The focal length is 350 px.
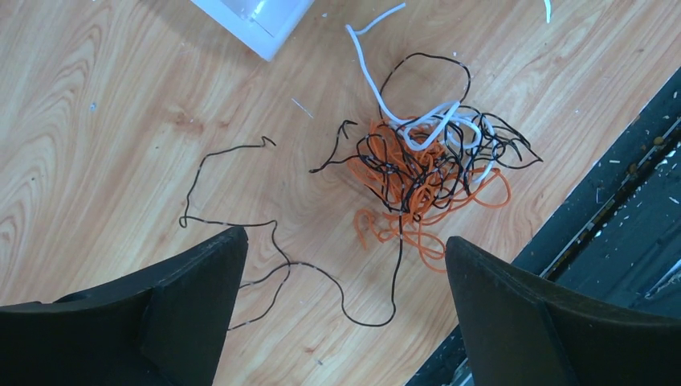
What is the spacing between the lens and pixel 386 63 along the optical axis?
0.265 metres

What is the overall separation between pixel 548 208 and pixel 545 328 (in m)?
0.234

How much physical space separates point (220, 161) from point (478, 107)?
0.210 m

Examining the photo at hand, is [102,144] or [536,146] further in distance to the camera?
[102,144]

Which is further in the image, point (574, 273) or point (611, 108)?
point (574, 273)

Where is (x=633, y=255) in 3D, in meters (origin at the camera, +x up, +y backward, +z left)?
(-0.047, -0.277, -0.232)

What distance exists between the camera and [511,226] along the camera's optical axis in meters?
0.279

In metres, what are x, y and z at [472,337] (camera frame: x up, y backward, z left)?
(-0.047, -0.115, -0.042)

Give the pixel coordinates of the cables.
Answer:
(422, 170)

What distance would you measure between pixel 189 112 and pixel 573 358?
0.293 metres

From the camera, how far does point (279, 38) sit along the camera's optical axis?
0.237m

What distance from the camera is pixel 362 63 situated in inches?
10.42

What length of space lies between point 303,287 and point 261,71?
181 millimetres

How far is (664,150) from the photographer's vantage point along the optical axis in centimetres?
26.8

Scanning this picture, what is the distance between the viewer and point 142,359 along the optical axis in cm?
7.6

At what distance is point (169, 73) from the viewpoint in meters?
0.277

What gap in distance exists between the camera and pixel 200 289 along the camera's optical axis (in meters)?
0.105
